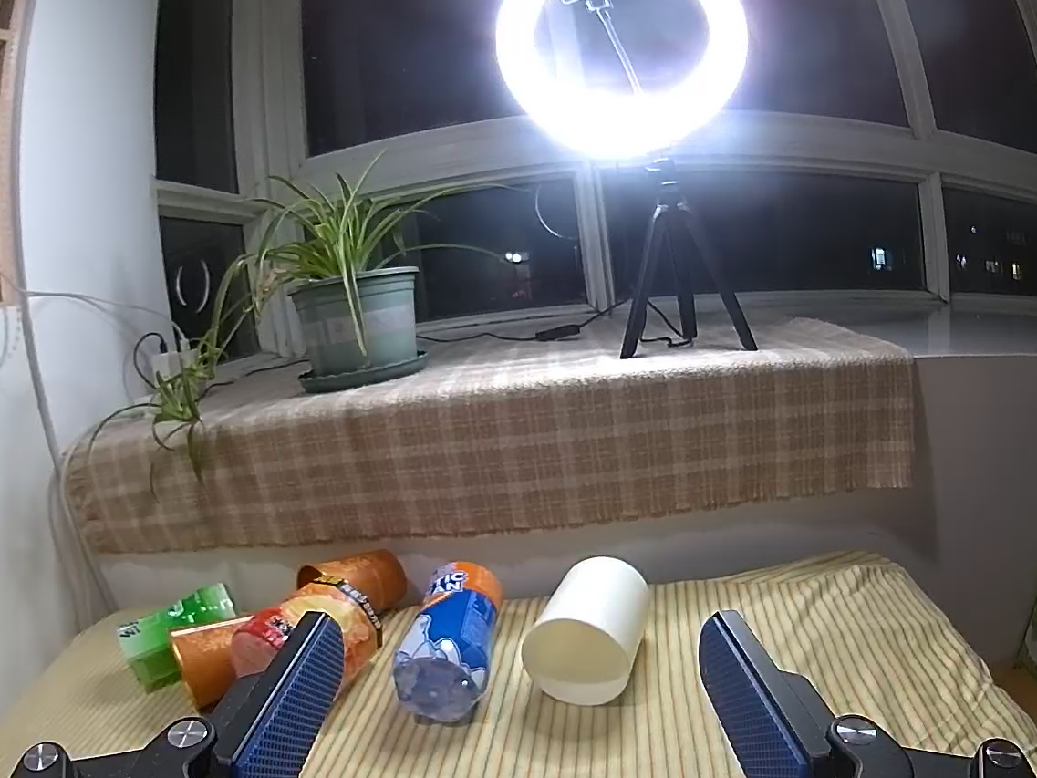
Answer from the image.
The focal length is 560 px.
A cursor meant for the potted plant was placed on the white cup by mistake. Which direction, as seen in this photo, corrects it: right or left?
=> left
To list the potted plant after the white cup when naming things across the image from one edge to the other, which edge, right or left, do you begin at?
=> right
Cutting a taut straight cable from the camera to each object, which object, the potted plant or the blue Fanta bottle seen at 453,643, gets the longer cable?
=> the potted plant
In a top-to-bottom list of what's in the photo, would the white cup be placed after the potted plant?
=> yes
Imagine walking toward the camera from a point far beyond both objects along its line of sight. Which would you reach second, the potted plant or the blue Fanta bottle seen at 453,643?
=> the blue Fanta bottle
